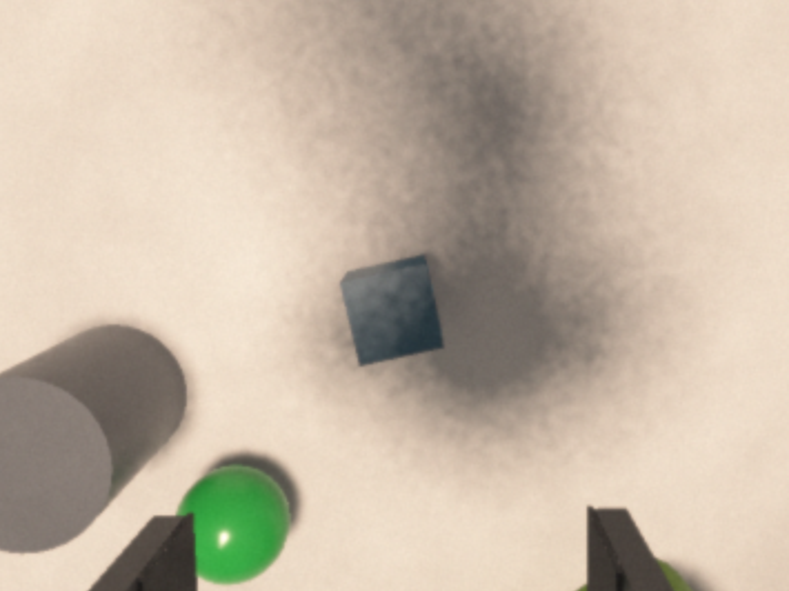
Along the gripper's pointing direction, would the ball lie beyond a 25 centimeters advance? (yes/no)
No
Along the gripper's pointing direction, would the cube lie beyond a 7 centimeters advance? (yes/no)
Yes
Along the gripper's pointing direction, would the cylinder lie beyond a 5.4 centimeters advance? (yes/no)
Yes
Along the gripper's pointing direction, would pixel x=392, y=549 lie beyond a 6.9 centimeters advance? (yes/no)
Yes
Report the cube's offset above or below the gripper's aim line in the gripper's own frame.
Up: 2.2 centimeters
